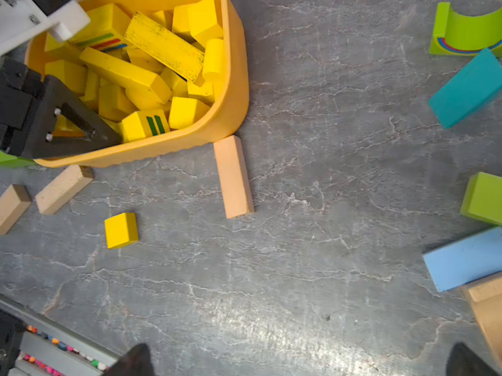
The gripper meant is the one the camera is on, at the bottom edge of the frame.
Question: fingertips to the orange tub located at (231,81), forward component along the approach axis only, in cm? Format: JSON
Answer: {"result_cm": 21.0}

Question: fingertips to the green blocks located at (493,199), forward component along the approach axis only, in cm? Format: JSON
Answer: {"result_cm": 13.5}

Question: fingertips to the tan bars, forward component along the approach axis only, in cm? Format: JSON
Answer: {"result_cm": 21.0}

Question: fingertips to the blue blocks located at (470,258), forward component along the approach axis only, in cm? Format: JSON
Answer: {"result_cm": 12.7}

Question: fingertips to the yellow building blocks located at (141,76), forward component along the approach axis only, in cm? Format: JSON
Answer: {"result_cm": 25.0}

